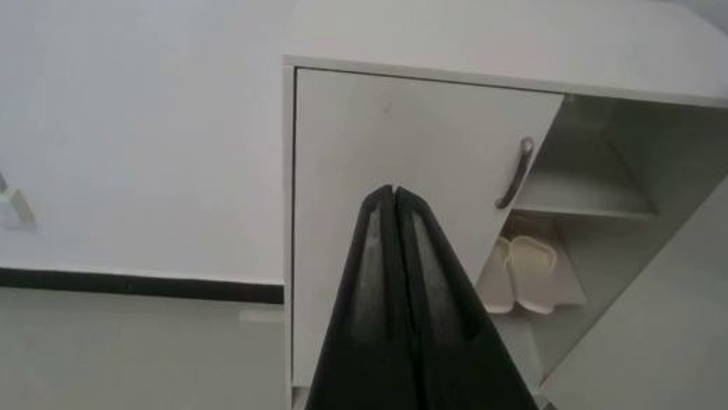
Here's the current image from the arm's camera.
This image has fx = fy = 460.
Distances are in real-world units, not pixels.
How far is the spot at pixel (617, 386) from the spot at pixel (506, 145)?
Approximately 20.8 in.
How far off is the spot at pixel (456, 212) from whoever took this picture?
Approximately 21.1 in.
Is the separation between the spot at pixel (112, 116) and the camera under 46 in? Reply YES or NO.
YES.
